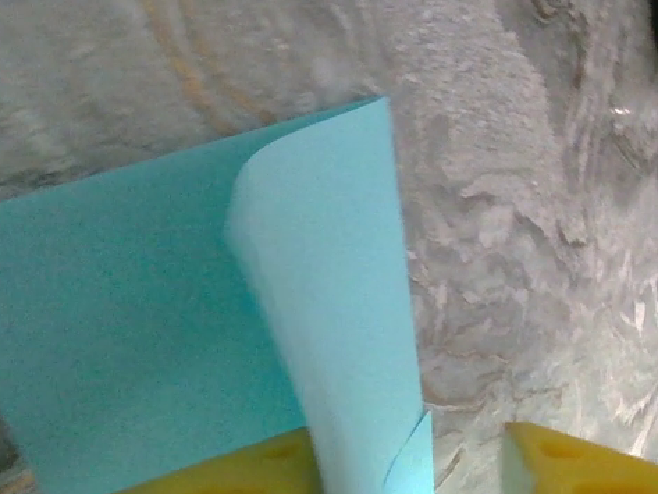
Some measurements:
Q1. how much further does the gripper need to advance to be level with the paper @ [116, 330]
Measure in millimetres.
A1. 9 millimetres.

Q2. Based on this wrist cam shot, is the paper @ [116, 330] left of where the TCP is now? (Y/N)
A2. Y.

